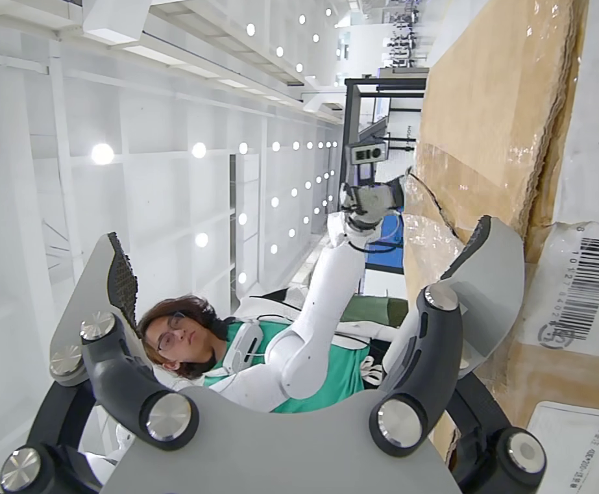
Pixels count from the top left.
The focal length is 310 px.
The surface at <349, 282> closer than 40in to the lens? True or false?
true
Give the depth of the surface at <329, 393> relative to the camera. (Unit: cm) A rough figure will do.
83cm
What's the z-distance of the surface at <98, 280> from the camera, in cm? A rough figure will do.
10cm
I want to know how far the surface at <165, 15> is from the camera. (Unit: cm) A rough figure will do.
364cm
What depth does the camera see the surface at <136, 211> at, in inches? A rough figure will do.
153in
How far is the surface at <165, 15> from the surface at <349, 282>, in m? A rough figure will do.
4.66m
